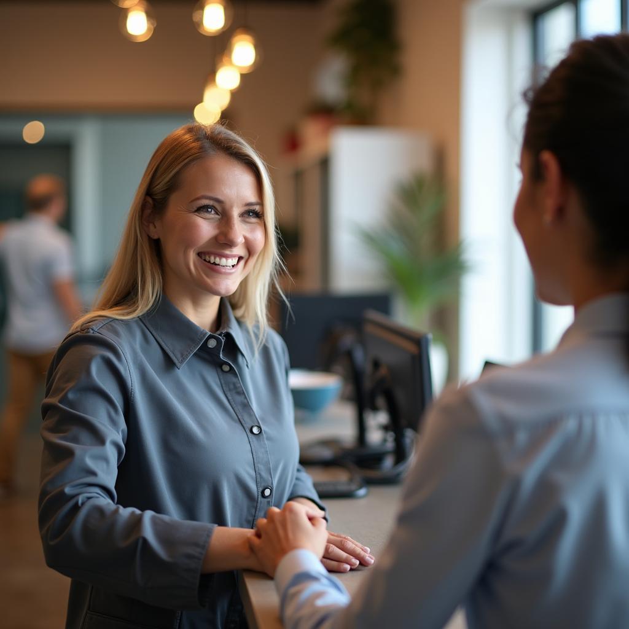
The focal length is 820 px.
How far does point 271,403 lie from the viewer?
158 cm

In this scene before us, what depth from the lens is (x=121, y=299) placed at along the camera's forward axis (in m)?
1.53

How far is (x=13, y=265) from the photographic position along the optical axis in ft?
16.1

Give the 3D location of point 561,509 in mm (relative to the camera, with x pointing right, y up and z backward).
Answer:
(228, -180, -754)

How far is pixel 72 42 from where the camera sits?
6914mm

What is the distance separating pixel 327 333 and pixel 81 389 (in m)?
1.95

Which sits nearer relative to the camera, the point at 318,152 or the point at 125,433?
the point at 125,433

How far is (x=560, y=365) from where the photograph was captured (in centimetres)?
79

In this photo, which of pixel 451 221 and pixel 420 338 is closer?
pixel 420 338

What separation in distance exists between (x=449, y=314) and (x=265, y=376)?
2.96 meters

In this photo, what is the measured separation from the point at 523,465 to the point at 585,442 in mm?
63

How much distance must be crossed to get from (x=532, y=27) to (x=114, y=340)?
11.5ft

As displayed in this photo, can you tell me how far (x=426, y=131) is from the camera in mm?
4766

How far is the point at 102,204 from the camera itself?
396 inches

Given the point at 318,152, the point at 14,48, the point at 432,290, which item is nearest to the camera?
the point at 432,290

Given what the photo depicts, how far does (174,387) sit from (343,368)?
5.78ft

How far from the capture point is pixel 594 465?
2.48ft

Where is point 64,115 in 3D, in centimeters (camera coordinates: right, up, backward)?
(-251, 200, -819)

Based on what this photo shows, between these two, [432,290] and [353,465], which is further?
[432,290]

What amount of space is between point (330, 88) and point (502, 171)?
225 centimetres

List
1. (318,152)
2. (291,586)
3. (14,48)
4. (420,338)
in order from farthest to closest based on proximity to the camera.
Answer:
1. (14,48)
2. (318,152)
3. (420,338)
4. (291,586)

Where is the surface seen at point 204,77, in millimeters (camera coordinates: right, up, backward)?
(-950, 2040, -7039)

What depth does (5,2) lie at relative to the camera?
680 centimetres
